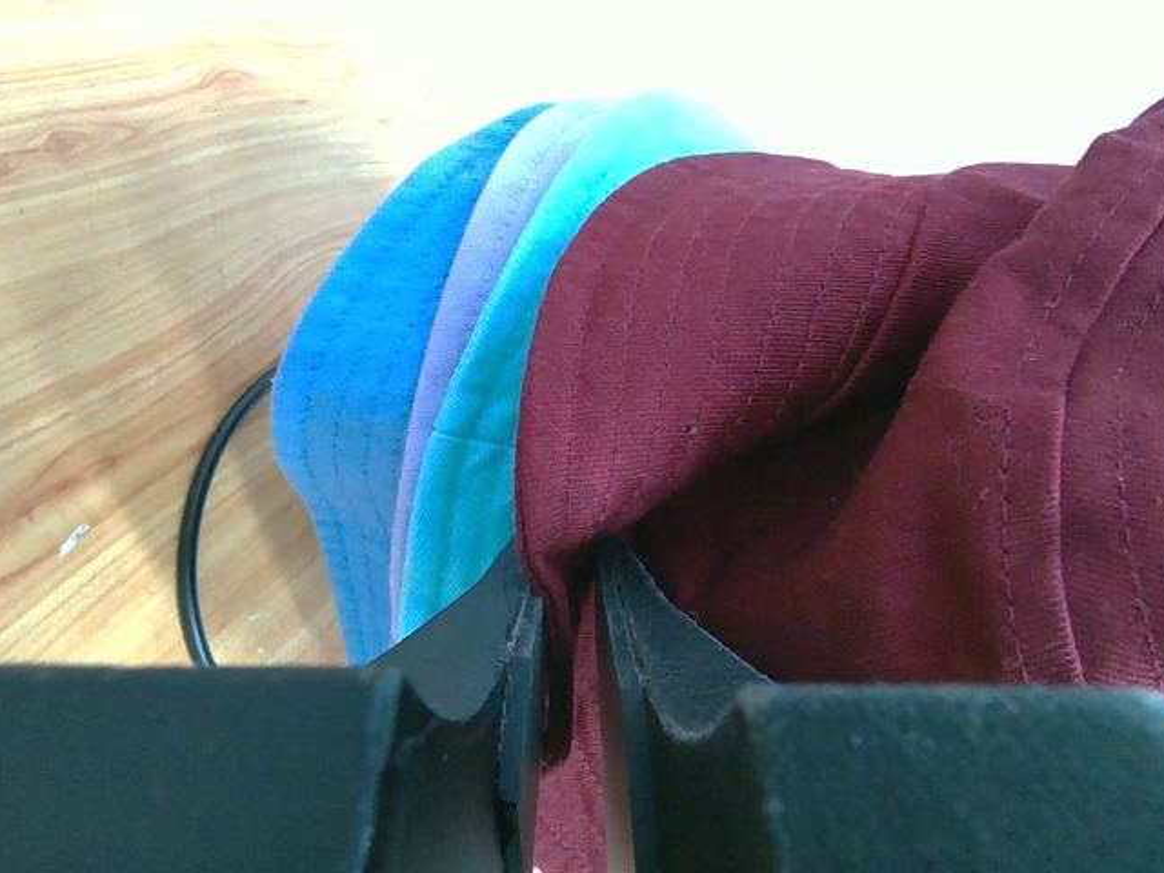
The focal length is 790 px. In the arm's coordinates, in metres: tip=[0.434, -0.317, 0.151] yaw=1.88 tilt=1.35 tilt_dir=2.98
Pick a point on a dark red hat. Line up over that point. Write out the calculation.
Dark red hat: pixel (930, 404)
Going straight down, the gripper lands at: (573, 541)
Gap right in the image ≈ -0.011 m, ignoring height (the point only appears right of the landing spot because of the viewpoint)
Gap up in the image ≈ 0.019 m
Image right, in the arm's axes = (cos(yaw), sin(yaw)) = (cos(1.88), sin(1.88)) = (-0.304, 0.953)
Image up, in the arm's axes = (-sin(yaw), cos(yaw)) = (-0.953, -0.304)
Move = gap right · image right + gap up · image up = -0.011 · (-0.304, 0.953) + 0.019 · (-0.953, -0.304) = (-0.015, -0.016) m
New position = tip + move = (0.434, -0.317) + (-0.015, -0.016) = (0.419, -0.333) m
Length of the move = √((-0.015)² + (-0.016)²) = 0.022 m
Already lined up (within 0.02 m)? 0.022 ≥ 0.02, so no
